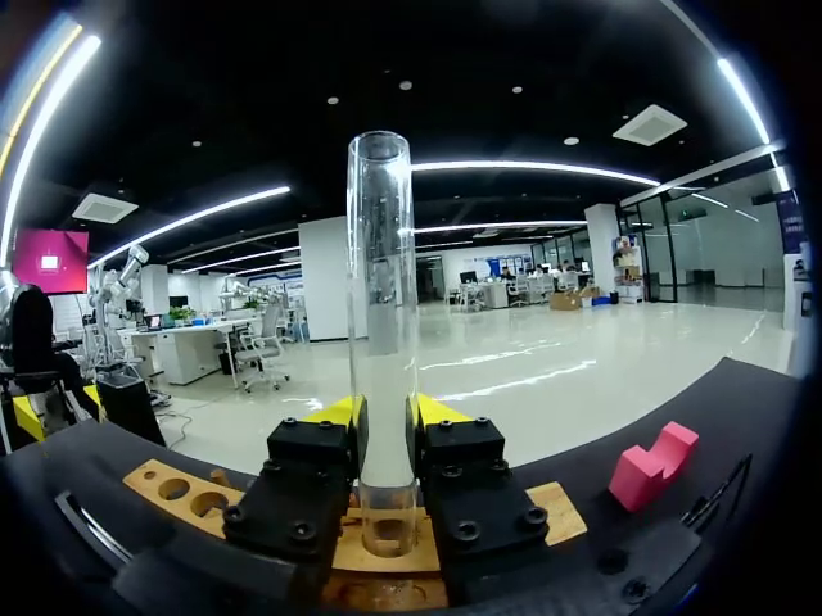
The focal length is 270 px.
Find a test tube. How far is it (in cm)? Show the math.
Location: (383, 326)
Edges: (350, 344), (417, 343)
Apparent size = sqrt((417 - 350)^2 + (344 - 343)^2) = 67 px
Actual size: about 2.2 cm
Distance = focal length * actual size / apparent size = 270 * 2.2 / 67 = 8.9 cm
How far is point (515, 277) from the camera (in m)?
5.384
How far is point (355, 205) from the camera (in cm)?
9.2
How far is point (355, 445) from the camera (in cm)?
8.4
